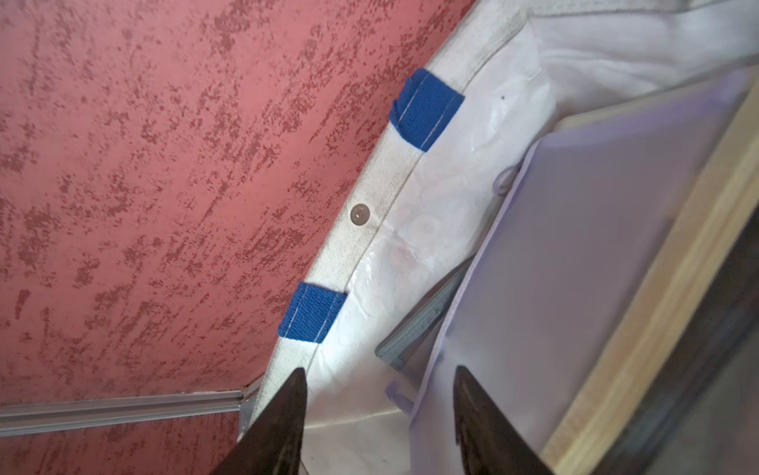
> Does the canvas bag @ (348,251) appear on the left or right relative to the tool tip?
left
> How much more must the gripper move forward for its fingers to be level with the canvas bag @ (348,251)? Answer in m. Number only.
0.095
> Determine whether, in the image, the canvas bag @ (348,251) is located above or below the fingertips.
above
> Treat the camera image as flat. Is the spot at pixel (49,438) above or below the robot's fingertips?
below
